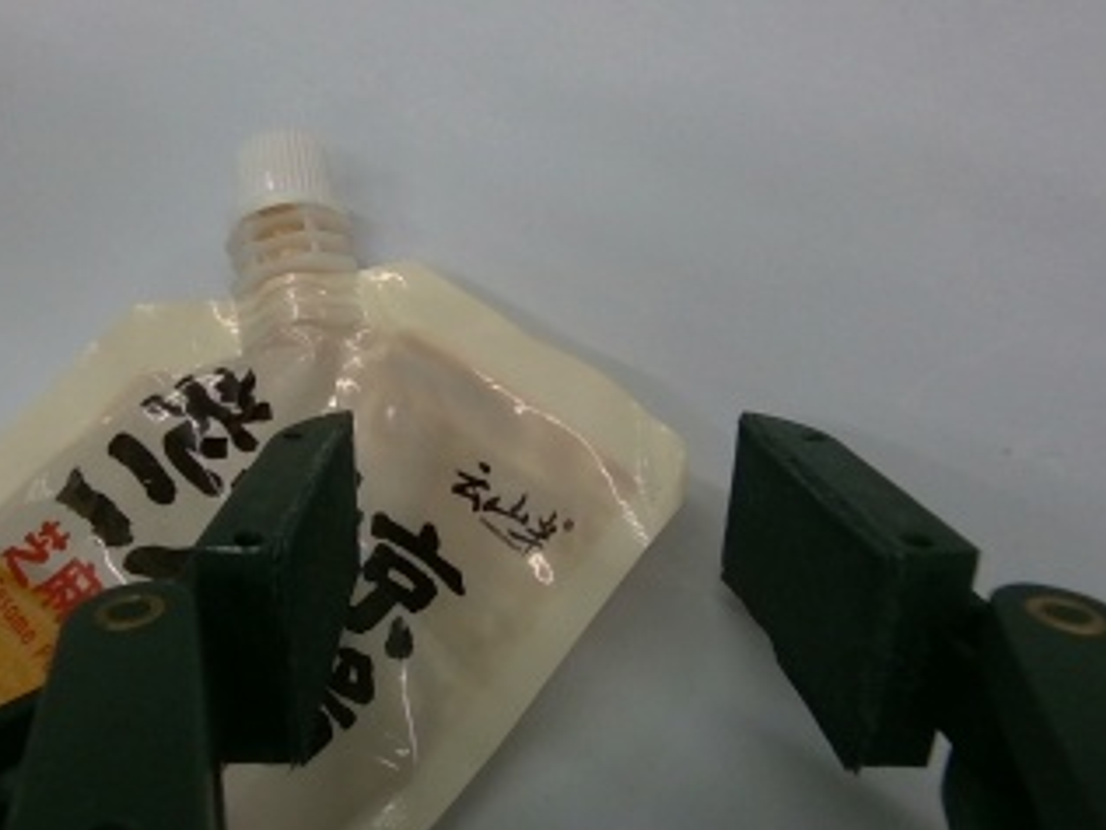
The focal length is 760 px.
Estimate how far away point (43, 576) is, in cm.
11.6
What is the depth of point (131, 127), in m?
0.169
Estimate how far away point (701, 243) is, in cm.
14.0
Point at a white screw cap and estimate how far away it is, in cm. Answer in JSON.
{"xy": [281, 173], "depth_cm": 14.9}
